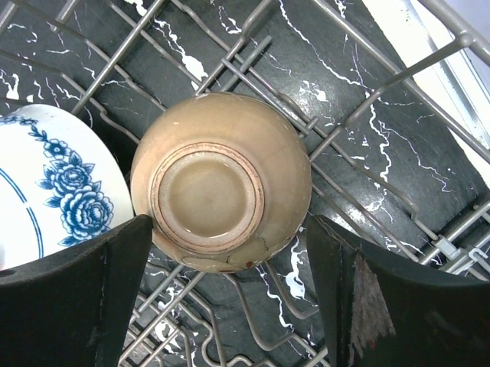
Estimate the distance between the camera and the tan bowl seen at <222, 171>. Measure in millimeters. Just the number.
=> 139
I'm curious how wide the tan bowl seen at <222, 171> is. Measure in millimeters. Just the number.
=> 86
